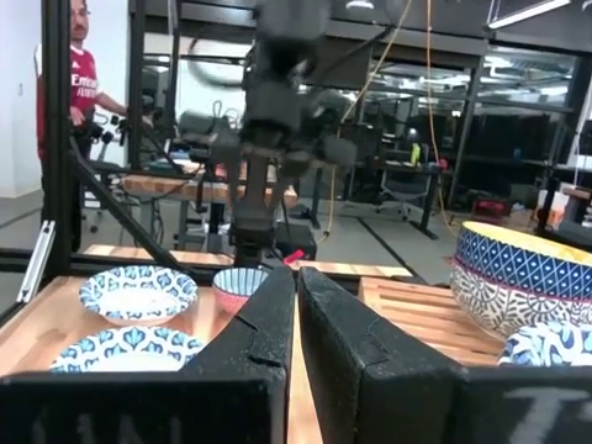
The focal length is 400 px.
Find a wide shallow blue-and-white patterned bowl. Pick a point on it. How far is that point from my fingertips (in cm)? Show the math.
Where the fingertips would meet: at (308, 291), depth ≈ 10.9 cm
Wide shallow blue-and-white patterned bowl: at (138, 295), depth ≈ 72.0 cm
Ahead = object depth - fingertip depth = 72.0 - 10.9 = 61.1 cm
Right of the fingertips ≈ -24.3 cm
Down from the fingertips ≈ 11.1 cm
Total distance = √(ahead² + right² + down²) = √(61.1² + (-24.3)² + 11.1²) = 66.7 cm
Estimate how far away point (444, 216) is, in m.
4.866
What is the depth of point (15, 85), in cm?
381.0
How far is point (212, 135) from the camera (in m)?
0.410
